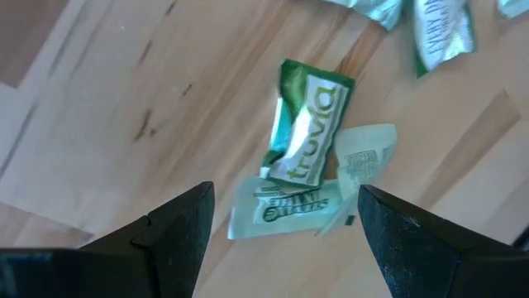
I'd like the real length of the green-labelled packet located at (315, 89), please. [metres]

0.051

